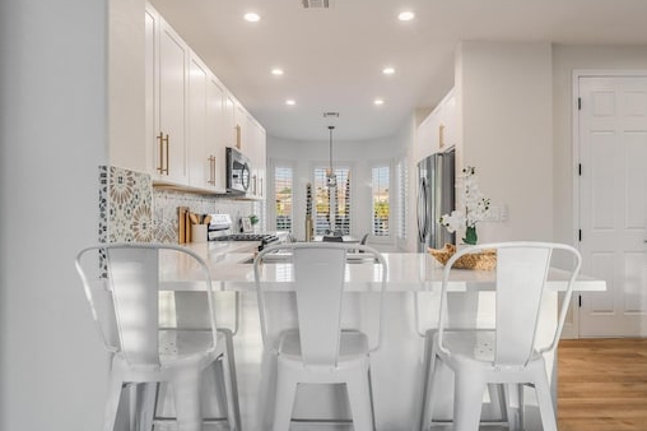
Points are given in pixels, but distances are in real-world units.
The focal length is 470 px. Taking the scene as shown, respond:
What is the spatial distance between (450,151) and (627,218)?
5.52 ft

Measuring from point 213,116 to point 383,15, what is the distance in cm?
159

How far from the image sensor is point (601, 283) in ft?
5.58

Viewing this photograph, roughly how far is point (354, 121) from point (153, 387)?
5.82m

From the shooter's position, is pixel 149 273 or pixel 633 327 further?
pixel 633 327

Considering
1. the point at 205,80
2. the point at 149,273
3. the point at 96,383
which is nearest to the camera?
the point at 149,273

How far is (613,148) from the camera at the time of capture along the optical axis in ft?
13.6

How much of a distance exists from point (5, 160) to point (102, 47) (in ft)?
1.98

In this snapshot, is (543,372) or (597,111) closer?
(543,372)

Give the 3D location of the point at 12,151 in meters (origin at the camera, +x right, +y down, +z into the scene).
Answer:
(-1.27, -0.26, 1.96)

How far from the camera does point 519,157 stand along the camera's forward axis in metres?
3.97

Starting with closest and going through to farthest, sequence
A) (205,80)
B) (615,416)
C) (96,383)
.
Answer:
(96,383) < (615,416) < (205,80)

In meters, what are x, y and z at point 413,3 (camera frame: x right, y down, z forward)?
(0.63, -1.47, 3.27)

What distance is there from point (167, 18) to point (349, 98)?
9.05 ft

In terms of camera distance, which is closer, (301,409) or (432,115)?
(301,409)

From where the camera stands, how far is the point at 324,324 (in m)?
1.52

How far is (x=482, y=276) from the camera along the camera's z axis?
183 centimetres

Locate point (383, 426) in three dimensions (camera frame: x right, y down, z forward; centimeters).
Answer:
(27, 92, 203)

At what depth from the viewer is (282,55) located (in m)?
4.35

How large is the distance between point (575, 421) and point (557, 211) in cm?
210

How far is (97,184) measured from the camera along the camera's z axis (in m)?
1.96

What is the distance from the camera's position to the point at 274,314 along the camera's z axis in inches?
80.1

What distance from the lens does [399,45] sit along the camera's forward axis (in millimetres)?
4052
